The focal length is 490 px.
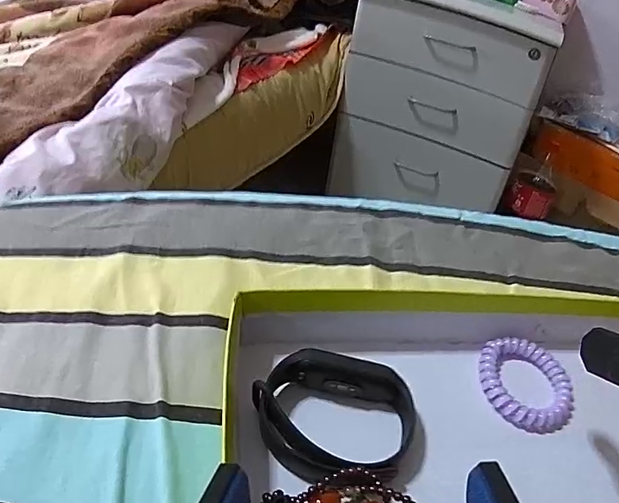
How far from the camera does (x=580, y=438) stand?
0.197 m

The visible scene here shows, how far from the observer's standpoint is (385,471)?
0.167 metres

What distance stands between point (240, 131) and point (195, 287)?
58.9 cm

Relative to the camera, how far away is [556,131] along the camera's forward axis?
1048 mm

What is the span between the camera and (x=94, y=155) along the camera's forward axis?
1.591ft

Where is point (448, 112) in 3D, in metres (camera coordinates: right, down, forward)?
(0.270, -0.288, 0.929)

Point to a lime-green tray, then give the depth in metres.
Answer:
(440, 301), 0.222 metres

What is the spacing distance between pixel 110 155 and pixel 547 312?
459 mm

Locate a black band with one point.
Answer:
[340,372]

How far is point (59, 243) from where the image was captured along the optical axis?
0.888ft

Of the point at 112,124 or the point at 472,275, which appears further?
the point at 112,124

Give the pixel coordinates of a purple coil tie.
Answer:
[526,346]

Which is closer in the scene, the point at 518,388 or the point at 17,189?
the point at 518,388

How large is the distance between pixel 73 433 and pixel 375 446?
0.128m

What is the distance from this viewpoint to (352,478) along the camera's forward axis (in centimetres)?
15.8

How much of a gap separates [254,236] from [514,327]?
6.10 inches

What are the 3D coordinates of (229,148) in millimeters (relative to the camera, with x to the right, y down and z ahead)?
(-131, -170, 783)

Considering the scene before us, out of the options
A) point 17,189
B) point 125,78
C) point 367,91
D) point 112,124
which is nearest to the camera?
point 17,189

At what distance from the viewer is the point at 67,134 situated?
48.3 centimetres

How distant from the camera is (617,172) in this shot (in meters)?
1.017
